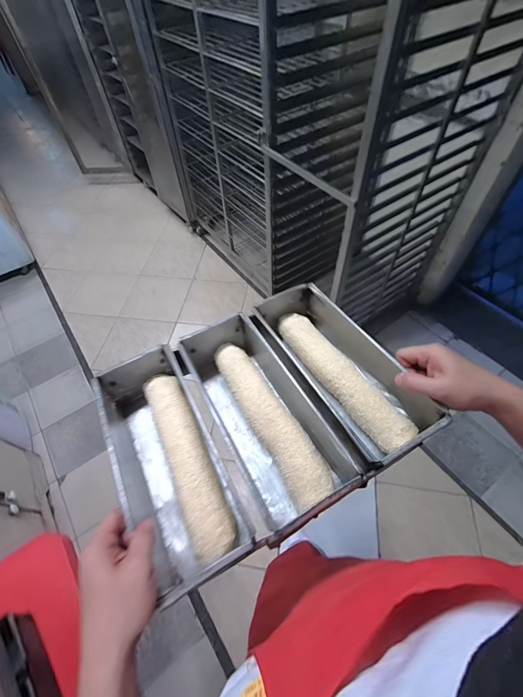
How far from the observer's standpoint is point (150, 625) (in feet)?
3.897

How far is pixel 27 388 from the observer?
1.785 meters

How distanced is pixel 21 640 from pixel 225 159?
6.590 feet

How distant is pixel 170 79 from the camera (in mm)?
1808

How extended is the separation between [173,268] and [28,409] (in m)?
1.300

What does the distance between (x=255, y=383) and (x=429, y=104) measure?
5.345ft

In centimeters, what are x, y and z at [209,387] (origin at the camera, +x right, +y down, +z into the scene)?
(-9.2, 7.0, 55.4)

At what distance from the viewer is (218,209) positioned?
2.184 metres

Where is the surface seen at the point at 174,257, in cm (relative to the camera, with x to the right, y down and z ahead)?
(-68.3, -71.5, 247.4)

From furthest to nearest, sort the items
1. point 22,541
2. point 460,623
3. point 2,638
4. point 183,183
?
point 183,183, point 22,541, point 2,638, point 460,623

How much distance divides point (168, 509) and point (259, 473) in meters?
0.140

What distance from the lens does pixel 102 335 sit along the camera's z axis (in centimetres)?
203.1

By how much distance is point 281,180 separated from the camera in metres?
1.607

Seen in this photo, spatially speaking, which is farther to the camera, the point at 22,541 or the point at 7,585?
the point at 22,541

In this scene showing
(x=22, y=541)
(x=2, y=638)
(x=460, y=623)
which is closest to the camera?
(x=460, y=623)

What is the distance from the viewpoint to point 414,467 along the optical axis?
4.783 feet

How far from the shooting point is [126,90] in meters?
2.179

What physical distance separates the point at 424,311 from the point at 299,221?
3.153 feet

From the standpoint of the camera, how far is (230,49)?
1.431 meters

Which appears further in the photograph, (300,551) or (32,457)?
(32,457)

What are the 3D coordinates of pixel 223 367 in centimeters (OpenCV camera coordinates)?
(-6.7, 3.3, 54.4)

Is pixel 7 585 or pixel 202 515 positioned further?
pixel 7 585

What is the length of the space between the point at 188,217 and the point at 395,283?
166.3cm
